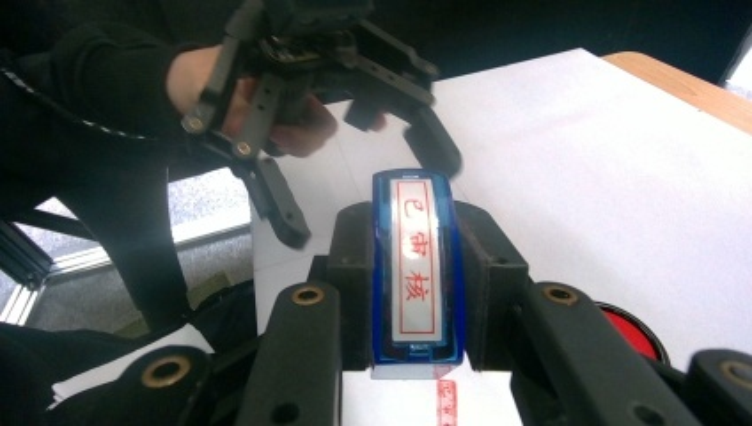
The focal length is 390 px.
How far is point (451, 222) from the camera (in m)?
0.091
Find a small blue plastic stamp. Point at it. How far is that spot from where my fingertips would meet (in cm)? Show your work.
Where the fingertips would meet: at (405, 235), depth ≈ 11.2 cm
Small blue plastic stamp: at (419, 286), depth ≈ 8.5 cm
Forward = object depth − fingertip depth = 8.5 − 11.2 = -2.7 cm
Right of the fingertips ≈ 0.1 cm
Down from the fingertips ≈ 1.0 cm
Distance = √(forward² + right² + down²) = √((-2.7)² + 0.1² + 1.0²) = 2.9 cm
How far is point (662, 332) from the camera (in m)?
0.249
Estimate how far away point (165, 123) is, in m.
0.250
